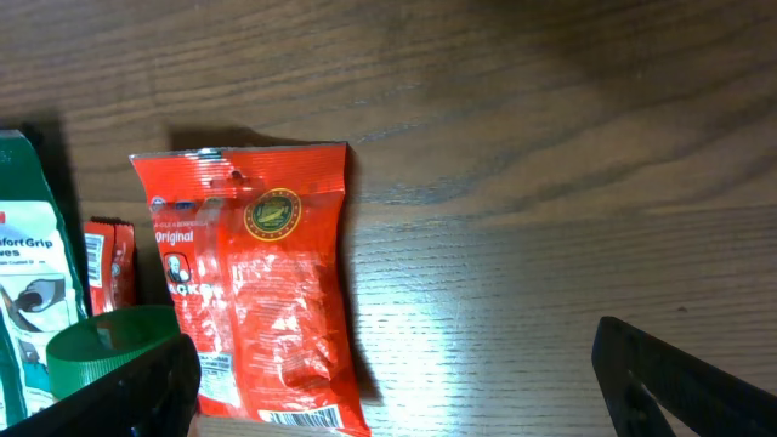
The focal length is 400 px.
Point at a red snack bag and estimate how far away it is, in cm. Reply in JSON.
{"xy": [109, 237], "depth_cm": 24.0}
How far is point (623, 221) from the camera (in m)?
0.178
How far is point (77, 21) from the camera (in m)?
0.221
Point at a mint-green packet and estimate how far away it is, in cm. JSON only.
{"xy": [41, 290], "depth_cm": 25.0}
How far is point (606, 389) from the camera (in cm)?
9.0
